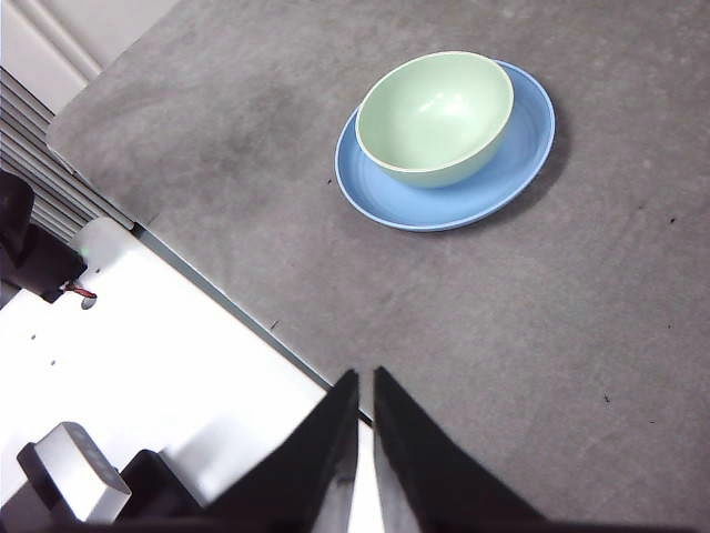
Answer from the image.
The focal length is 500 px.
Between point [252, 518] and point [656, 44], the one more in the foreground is point [252, 518].
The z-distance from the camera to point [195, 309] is 48 centimetres.
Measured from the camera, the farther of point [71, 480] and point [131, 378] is point [131, 378].
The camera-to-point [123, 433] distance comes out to 43 centimetres.
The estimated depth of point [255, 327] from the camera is 45 centimetres.
